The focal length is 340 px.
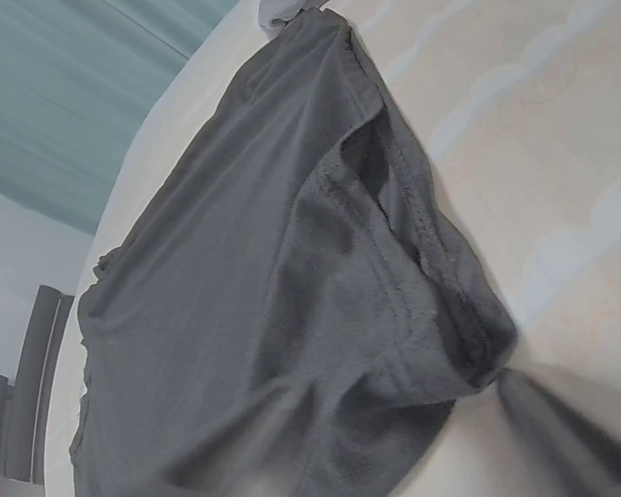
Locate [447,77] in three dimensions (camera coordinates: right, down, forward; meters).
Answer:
(0.064, -0.082, 0.144)

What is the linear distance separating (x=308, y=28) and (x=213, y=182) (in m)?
0.163

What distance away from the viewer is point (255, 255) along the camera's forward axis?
0.242m

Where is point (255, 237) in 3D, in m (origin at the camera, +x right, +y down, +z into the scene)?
(-0.039, -0.008, 0.250)

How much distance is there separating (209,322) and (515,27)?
10.75 inches

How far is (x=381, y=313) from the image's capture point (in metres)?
0.140

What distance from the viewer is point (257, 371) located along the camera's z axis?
7.01 inches

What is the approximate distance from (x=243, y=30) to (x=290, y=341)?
653 millimetres

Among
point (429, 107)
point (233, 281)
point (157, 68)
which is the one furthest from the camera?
point (157, 68)

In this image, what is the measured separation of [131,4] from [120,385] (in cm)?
164.3

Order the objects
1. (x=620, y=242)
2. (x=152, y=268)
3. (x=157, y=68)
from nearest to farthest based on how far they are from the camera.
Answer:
(x=620, y=242), (x=152, y=268), (x=157, y=68)

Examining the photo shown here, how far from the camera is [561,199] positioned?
3.42 inches

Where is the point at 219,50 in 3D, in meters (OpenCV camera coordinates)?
(-0.219, -0.423, 0.692)

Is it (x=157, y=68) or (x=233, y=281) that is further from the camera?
(x=157, y=68)

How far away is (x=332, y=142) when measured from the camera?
19.1 cm

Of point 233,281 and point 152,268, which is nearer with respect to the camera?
point 233,281

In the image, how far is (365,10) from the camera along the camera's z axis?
9.53 inches

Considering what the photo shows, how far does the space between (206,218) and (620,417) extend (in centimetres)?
31.9

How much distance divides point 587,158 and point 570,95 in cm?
2.9

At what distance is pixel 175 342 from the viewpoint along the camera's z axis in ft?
0.984

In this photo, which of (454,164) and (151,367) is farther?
(151,367)

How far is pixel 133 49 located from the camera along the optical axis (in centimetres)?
145.4

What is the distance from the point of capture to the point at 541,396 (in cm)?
7.7
